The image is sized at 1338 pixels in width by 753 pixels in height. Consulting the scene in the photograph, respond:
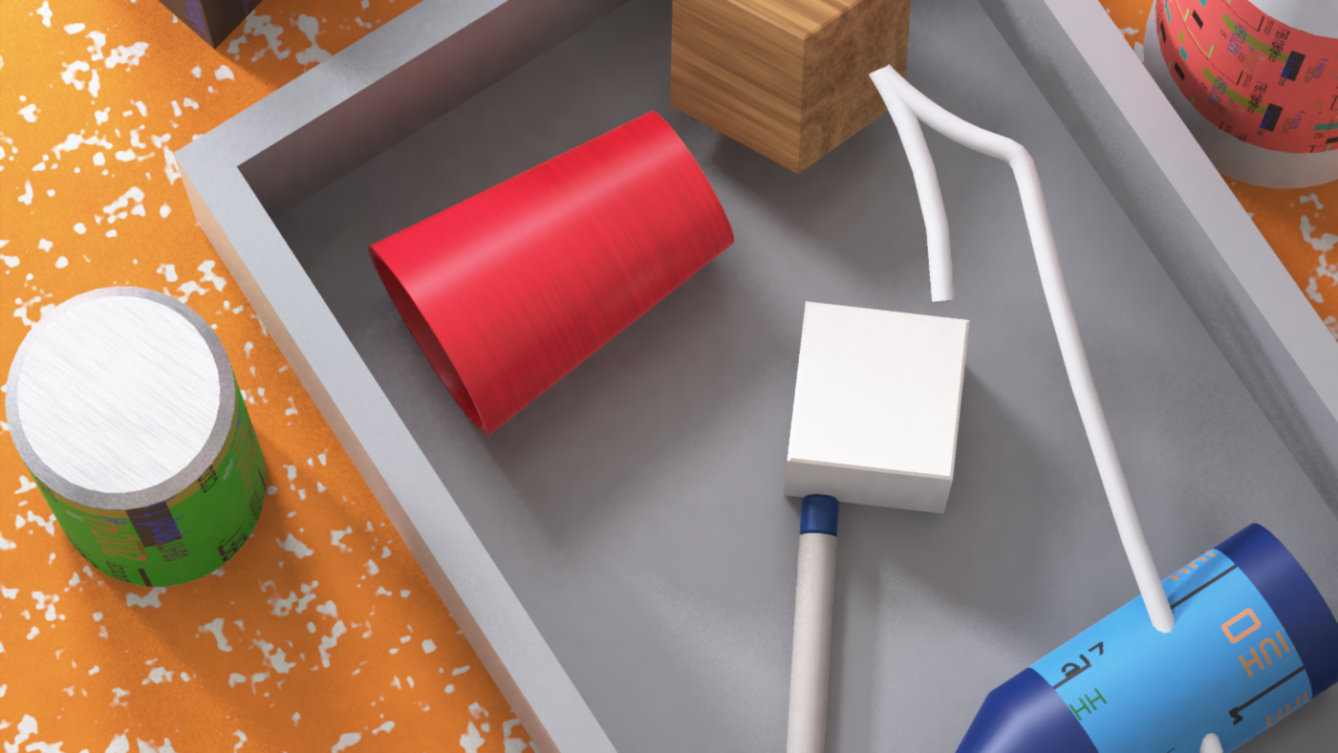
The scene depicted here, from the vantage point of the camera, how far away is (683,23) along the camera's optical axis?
1493 millimetres

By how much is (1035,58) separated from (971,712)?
0.206 metres

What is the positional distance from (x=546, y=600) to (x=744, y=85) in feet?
0.557

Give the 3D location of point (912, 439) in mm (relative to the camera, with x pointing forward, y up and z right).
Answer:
(1465, -19, 73)

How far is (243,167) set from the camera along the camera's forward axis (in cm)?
146.6

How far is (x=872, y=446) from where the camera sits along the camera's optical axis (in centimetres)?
146.4

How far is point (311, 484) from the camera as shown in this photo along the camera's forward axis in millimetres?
1515

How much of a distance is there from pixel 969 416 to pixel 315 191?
0.711ft

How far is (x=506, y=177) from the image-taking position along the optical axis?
153.6 centimetres

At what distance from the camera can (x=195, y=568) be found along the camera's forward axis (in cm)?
148.8

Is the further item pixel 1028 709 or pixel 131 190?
pixel 131 190

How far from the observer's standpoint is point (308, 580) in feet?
4.947

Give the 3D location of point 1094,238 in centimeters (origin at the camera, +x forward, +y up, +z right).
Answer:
(153.1, 4.3, 13.4)

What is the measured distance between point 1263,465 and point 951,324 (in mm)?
116

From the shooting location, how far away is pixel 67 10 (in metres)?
1.551
